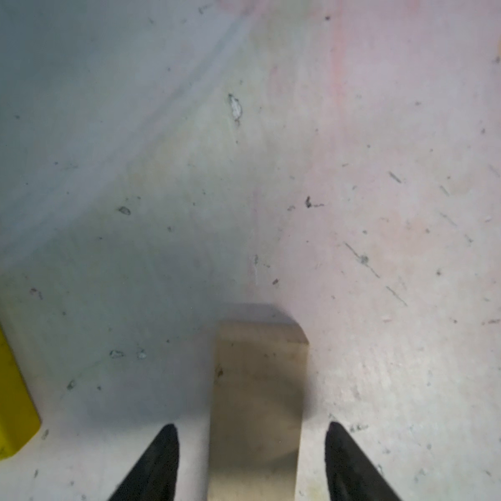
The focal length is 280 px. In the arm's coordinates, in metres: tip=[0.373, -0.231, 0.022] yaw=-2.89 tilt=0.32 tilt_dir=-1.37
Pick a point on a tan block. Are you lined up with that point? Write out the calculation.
Tan block: at (257, 391)
Going straight down, the gripper lands at: (251, 427)
Error right in the picture: about 0.001 m
Error up in the picture: about 0.017 m
Picture right, in the arm's axes = (cos(yaw), sin(yaw)) = (cos(-2.89), sin(-2.89)) = (-0.969, -0.249)
Picture up, in the arm's axes = (-sin(yaw), cos(yaw)) = (0.249, -0.969)
Move = error right * picture right + error up * picture up = 0.001 * (-0.969, -0.249) + 0.017 * (0.249, -0.969) = (0.003, -0.017) m
Target = tip + move = (0.373, -0.231) + (0.003, -0.017) = (0.376, -0.248) m
Distance to move = sqrt(0.003^2 + (-0.017)^2) = 0.017 m
Lined up (within 0.02 m)? 0.017 < 0.02, so yes
